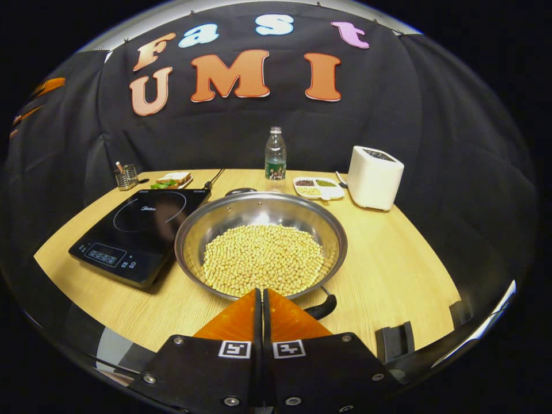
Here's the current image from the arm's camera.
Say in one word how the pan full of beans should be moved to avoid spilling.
Slowly
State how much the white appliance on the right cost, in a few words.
Can't tell from the photo.
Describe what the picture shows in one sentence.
A gripper with orange fingers faces a wooden table holding a metal pan of pale beans, a black cooktop, a bottle and a white appliance, with large colourful letters on a dark curtain behind.
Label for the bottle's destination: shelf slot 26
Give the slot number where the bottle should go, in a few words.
Shelf slot 26
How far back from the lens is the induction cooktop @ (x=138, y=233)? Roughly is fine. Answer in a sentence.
From the viewpoint of this photo, the induction cooktop @ (x=138, y=233) is 0.26 m away.
